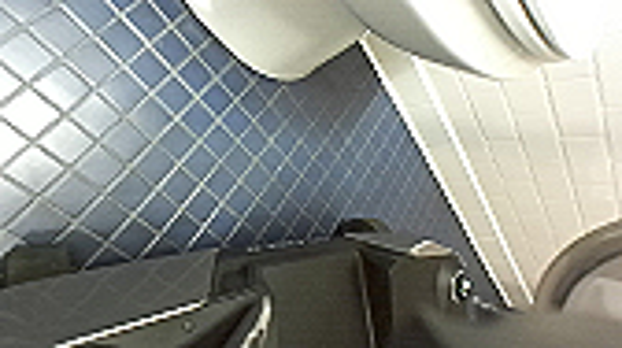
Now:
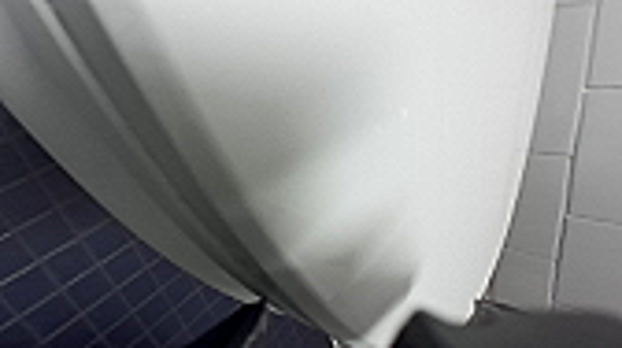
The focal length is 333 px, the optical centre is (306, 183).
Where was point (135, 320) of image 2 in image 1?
[317, 197]
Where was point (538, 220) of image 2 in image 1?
out of view
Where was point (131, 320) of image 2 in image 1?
[315, 197]
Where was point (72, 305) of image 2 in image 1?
[281, 189]
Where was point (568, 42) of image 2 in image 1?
out of view
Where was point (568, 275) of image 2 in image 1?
out of view
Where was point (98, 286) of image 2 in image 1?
[290, 175]
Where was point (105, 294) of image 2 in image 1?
[296, 180]
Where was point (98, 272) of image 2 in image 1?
[287, 164]
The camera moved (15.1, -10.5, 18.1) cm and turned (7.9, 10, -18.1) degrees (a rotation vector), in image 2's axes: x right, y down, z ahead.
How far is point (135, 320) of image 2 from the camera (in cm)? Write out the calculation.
Match in image 1: (317, 197)
Lens distortion: small
Corrected for the turn = (317, 197) rotated by (-7.9, -10, 18.1) degrees = (247, 237)
Disparity in x = 247 - 135 = 112 px
Pixels from centre = 247 - 306 = -59 px
Depth = (focal length * move right - pixels from centre * move ahead) / disparity = (333 * 15.1 - (-59) * 18.1) / 112 = (5028.3 - (-1067.9)) / 112 = 6096.2 / 112 = 54.4 cm
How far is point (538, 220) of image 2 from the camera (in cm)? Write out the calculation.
Match in image 1: out of view, so can't triangulate
Depth by eye: about 43.4 cm
